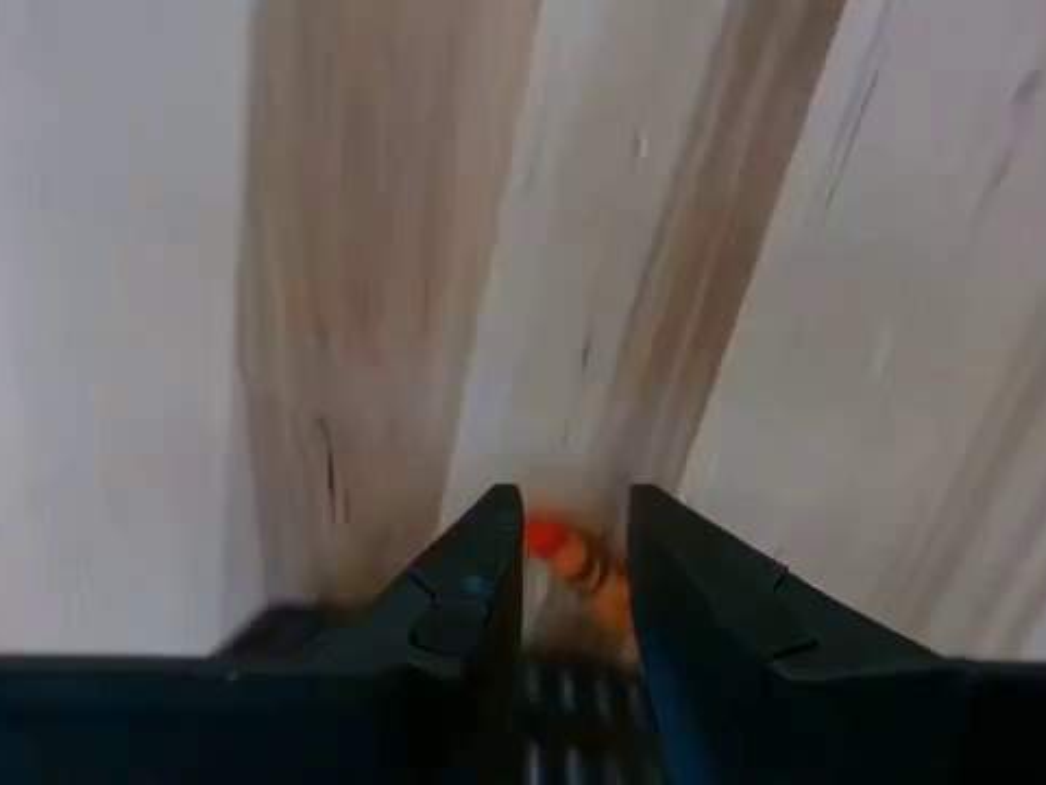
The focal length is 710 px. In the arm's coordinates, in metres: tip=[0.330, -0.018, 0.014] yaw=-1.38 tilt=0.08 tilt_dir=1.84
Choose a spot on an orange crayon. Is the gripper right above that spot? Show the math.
Orange crayon: at (552, 544)
Spot straight below the gripper: (582, 451)
Error right in the picture ≈ -0.006 m
Error up in the picture ≈ -0.018 m
Picture right, in the arm's axes = (cos(yaw), sin(yaw)) = (cos(-1.38), sin(-1.38)) = (0.190, -0.982)
Picture up, in the arm's axes = (-sin(yaw), cos(yaw)) = (0.982, 0.190)
Move = error right * picture right + error up * picture up = -0.006 * (0.190, -0.982) + (-0.018) * (0.982, 0.190) = (-0.019, 0.002) m
New position = tip + move = (0.330, -0.018) + (-0.019, 0.002) = (0.311, -0.016) m
Length of the move = sqrt((-0.019)^2 + 0.002^2) = 0.019 m
Lined up (within 0.02 m)? 0.019 < 0.02, so yes
